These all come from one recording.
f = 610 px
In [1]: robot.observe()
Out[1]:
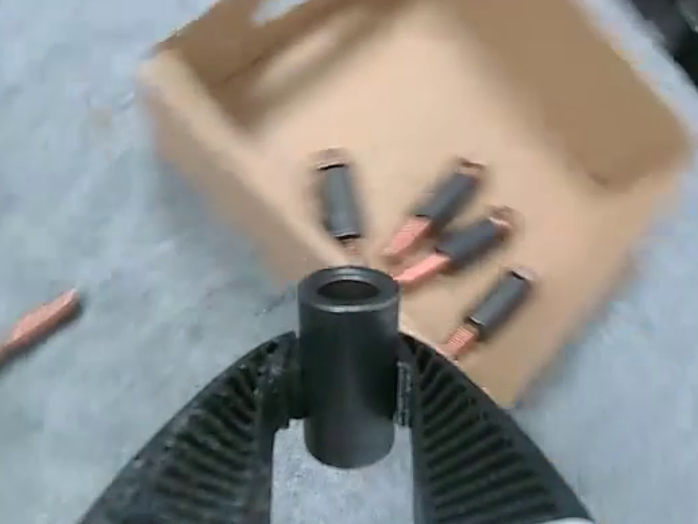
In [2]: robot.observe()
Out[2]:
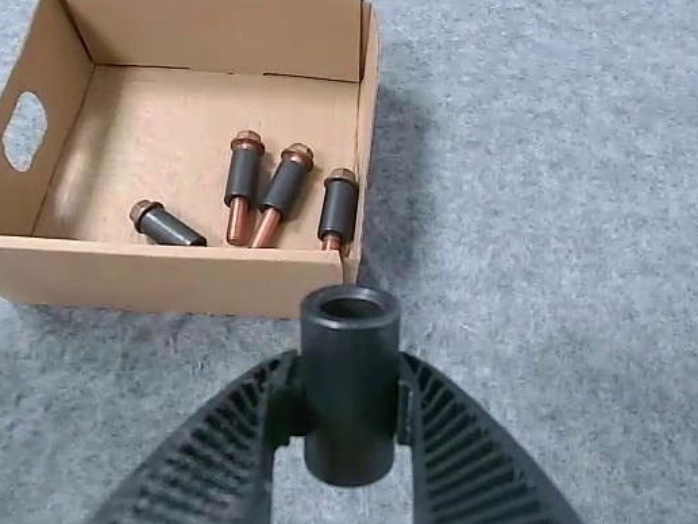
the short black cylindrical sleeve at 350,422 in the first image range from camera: 12.7 centimetres.
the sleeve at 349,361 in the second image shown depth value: 12.2 centimetres.
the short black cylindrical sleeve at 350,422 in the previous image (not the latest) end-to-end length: 4.3 centimetres.
